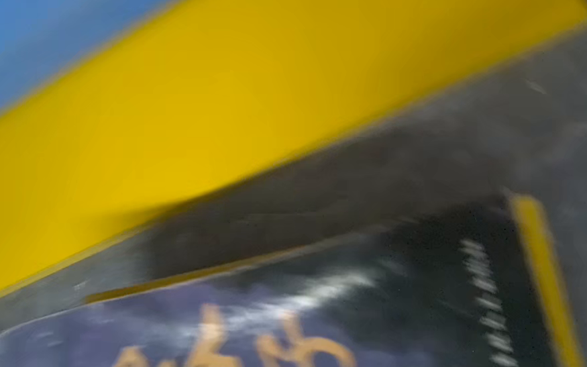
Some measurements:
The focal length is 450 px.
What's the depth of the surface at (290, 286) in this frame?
Approx. 17.4 cm.
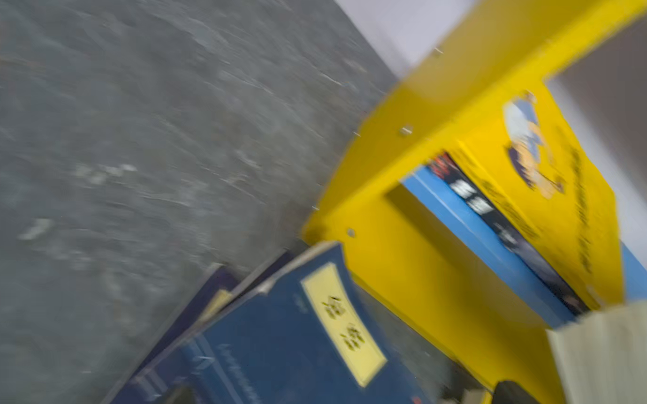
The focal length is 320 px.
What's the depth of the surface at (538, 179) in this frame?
Approx. 23.5 cm.
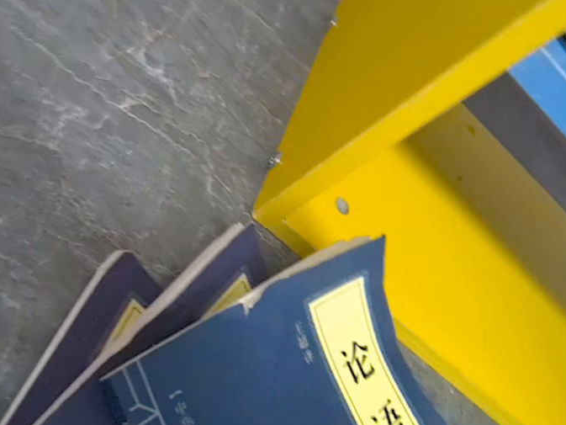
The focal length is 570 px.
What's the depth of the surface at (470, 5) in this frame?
Approx. 23.3 cm.
